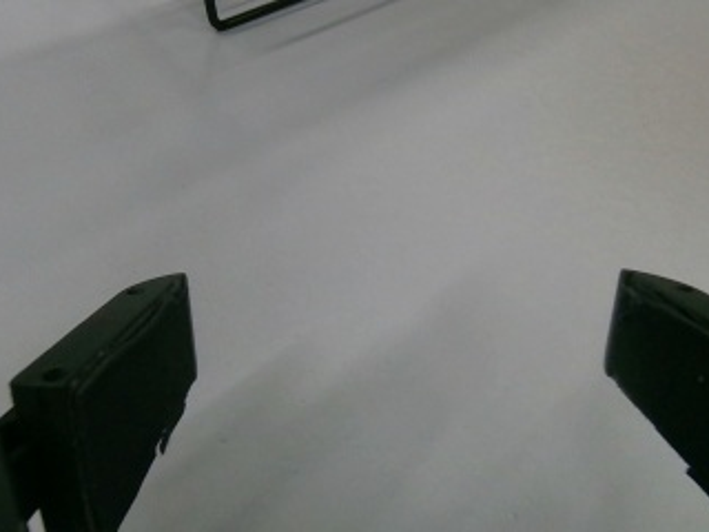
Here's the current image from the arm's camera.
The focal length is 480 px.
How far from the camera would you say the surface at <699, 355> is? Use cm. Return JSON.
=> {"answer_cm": 7.2}
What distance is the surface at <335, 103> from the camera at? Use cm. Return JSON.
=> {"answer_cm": 19.2}
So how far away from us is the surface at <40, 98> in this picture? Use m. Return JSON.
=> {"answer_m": 0.181}
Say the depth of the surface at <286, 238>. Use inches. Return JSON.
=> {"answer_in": 6.1}
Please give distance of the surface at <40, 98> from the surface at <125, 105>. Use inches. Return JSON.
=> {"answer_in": 1.3}
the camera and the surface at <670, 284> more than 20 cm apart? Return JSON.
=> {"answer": false}
